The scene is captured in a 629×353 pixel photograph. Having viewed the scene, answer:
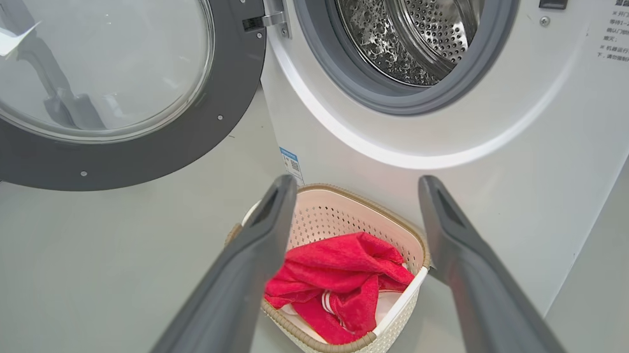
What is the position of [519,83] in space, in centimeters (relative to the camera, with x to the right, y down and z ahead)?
(20.8, -9.5, 29.9)

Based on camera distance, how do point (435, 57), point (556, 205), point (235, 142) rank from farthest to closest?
point (235, 142)
point (435, 57)
point (556, 205)

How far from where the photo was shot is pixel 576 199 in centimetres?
29.3

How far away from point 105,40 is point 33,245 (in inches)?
26.84

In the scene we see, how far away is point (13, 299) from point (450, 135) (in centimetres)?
87.7

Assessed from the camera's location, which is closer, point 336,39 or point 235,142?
point 336,39

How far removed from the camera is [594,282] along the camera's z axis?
47.4 cm

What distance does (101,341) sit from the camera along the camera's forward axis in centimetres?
54.6

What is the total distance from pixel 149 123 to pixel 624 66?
0.532m

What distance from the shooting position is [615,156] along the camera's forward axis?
9.84 inches

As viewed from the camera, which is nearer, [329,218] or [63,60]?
[63,60]

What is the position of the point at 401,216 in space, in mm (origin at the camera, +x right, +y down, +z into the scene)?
(142, 66, 509)

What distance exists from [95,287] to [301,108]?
54.2 cm

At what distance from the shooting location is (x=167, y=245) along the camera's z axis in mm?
728

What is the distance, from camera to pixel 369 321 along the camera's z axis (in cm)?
43.1

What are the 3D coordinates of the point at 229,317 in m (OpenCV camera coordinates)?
(-0.018, 0.030, 0.067)

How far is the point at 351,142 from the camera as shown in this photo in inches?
19.92

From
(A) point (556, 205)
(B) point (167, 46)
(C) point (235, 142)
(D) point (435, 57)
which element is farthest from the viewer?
(C) point (235, 142)

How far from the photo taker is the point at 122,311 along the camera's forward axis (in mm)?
590

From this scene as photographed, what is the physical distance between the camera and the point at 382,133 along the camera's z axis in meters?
0.467

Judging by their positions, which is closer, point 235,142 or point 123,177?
point 123,177

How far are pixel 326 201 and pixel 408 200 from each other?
15.1cm

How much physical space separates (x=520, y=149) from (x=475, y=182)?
0.074m
